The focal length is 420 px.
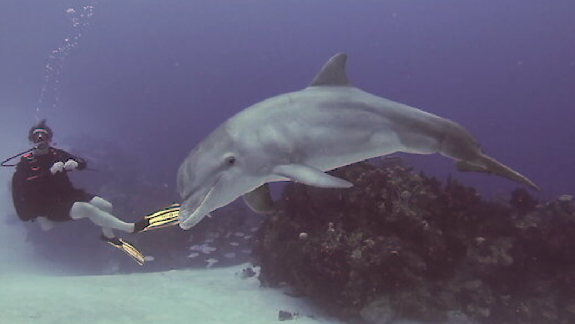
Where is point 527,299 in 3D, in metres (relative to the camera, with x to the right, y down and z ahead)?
(5.18, 2.96, 9.27)

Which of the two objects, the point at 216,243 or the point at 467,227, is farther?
the point at 216,243

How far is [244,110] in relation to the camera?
15.2 ft

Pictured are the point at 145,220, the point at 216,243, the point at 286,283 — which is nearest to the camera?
the point at 145,220

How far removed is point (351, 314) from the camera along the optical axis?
8419mm

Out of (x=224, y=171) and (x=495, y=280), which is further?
(x=495, y=280)

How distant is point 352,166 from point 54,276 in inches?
440

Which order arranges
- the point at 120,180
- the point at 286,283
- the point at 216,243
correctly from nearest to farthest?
the point at 286,283, the point at 216,243, the point at 120,180

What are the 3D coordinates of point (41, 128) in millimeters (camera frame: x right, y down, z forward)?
(-4283, -590, 7126)

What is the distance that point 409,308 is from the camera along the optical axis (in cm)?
860

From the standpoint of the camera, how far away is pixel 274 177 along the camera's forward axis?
13.6 ft

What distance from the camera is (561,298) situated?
9.45 m

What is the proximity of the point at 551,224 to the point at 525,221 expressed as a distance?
652 mm

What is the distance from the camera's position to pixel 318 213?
31.3ft

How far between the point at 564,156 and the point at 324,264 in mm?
59960

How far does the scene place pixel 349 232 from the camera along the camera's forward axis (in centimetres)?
886

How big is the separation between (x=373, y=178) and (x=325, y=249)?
1871 millimetres

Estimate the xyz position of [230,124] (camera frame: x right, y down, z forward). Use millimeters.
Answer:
(-585, -387, 4248)

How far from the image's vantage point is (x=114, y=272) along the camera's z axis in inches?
664

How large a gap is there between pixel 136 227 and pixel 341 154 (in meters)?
3.77

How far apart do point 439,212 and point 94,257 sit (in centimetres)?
1523

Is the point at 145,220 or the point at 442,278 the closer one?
the point at 145,220

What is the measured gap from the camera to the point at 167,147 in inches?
1629
